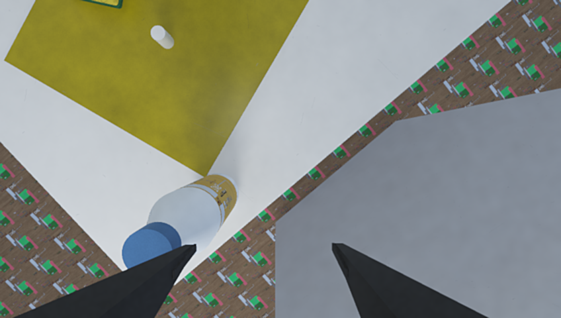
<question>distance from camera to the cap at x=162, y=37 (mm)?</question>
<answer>Roughly 262 mm.</answer>
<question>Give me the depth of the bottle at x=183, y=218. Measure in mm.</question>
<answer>About 160 mm from the camera.</answer>
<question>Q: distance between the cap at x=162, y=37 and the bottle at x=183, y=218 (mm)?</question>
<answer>Around 220 mm.</answer>
